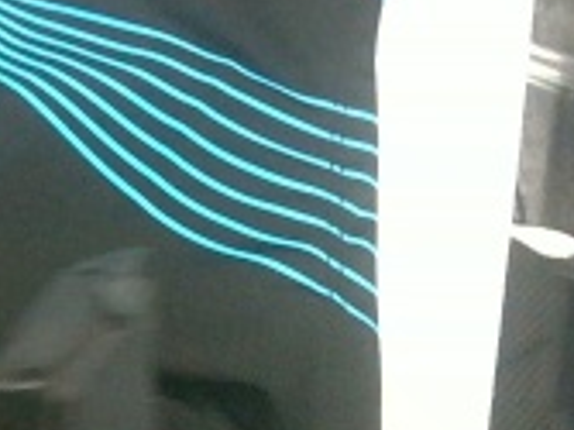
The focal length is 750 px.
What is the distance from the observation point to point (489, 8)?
237mm

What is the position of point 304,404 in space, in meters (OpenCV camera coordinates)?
(0.003, 0.032, 0.123)

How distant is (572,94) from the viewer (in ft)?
3.862

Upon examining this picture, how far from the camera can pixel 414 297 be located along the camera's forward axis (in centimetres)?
16.6

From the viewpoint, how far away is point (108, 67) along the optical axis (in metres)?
0.178

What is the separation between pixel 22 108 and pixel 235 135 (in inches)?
1.89

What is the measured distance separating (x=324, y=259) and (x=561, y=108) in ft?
3.568

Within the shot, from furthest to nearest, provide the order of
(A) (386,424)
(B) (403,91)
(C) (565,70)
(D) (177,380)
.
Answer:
(C) (565,70), (B) (403,91), (A) (386,424), (D) (177,380)

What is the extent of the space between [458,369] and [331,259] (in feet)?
0.118

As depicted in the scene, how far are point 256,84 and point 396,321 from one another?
6.6 centimetres

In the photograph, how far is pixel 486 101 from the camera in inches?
8.29

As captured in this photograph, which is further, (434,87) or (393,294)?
(434,87)

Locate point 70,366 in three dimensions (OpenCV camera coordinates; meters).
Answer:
(-0.020, 0.014, 0.068)

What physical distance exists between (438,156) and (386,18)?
0.173 feet

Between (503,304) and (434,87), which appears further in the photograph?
(434,87)

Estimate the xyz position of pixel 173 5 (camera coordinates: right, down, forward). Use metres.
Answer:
(-0.028, -0.052, 0.192)

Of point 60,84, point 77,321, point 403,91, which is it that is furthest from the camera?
point 403,91

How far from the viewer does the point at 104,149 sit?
165mm

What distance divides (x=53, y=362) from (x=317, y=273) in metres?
0.091

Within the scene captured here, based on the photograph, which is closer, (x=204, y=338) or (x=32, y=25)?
(x=204, y=338)

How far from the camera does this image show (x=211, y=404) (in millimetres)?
121

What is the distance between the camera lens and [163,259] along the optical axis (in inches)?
5.81

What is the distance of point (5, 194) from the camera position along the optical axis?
0.514ft
